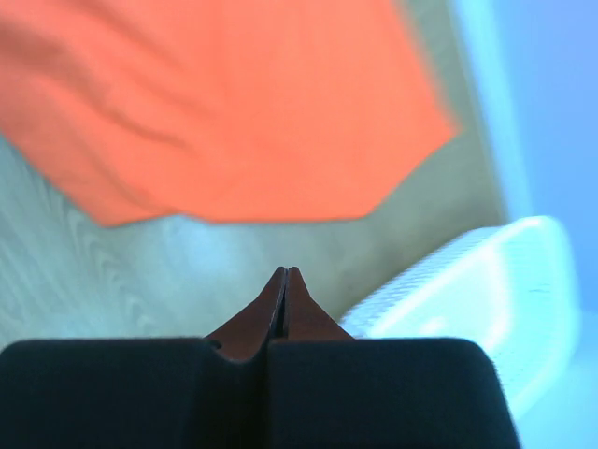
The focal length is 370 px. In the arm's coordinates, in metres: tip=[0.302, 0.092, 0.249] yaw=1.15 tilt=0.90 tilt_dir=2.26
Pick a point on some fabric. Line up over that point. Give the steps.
Fabric: pixel (222, 109)
Where the gripper would land: (178, 228)
Offset right in the picture ≈ 0.046 m
Offset up in the picture ≈ 0.113 m
Picture right, in the arm's axes = (cos(yaw), sin(yaw)) = (cos(1.15), sin(1.15)) = (0.408, 0.913)
Picture up, in the arm's axes = (-sin(yaw), cos(yaw)) = (-0.913, 0.408)
Move = offset right · picture right + offset up · picture up = 0.046 · (0.408, 0.913) + 0.113 · (-0.913, 0.408) = (-0.084, 0.088) m
Target = tip + move = (0.302, 0.092) + (-0.084, 0.088) = (0.218, 0.180) m
Distance to move = √((-0.084)² + 0.088²) = 0.122 m
Lined up before the move (within 0.02 m)? 0.122 ≥ 0.02, so no
